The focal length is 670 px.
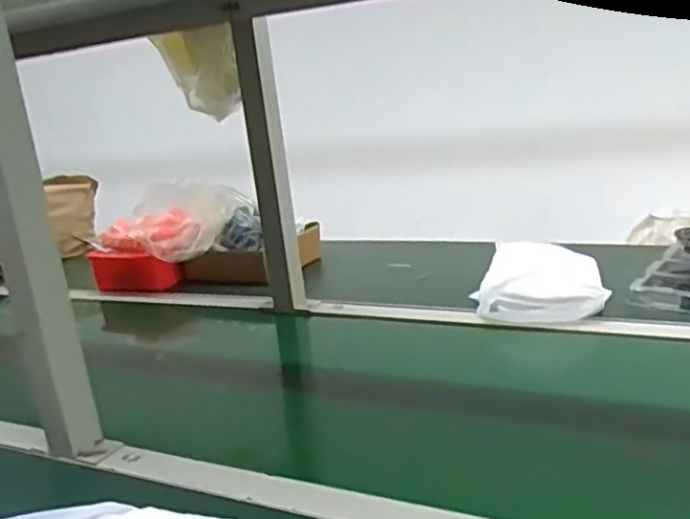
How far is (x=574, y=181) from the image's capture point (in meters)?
2.195

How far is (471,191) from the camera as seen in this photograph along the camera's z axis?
6.728 ft

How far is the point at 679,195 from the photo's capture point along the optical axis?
92.45 inches

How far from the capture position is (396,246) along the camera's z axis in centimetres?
126.3

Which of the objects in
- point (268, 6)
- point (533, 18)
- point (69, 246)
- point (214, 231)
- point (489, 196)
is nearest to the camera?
point (268, 6)

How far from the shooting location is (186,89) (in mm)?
1044

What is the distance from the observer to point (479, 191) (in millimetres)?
2065

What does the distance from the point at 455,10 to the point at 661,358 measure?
44.74 inches

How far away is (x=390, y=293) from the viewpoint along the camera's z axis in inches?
50.85

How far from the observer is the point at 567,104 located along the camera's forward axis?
203.7 cm

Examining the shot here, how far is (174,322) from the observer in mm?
1376

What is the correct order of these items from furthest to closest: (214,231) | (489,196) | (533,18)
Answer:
(489,196)
(533,18)
(214,231)

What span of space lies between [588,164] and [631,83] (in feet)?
0.915

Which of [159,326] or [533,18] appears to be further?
[533,18]

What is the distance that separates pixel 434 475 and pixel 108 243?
759mm

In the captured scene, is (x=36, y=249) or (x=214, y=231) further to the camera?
(x=214, y=231)

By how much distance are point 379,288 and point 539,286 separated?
0.421 meters

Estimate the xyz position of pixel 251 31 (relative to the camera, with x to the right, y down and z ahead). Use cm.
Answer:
(-13.2, -32.4, 94.9)

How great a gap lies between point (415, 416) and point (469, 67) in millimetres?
1160

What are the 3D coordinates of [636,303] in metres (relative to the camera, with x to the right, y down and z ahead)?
(0.408, 0.062, 0.935)

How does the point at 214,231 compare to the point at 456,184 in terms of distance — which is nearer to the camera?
the point at 214,231

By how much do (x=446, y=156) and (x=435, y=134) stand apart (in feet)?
0.282

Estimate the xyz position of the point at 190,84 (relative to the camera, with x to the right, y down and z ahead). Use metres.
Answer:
(-0.241, -0.273, 1.045)
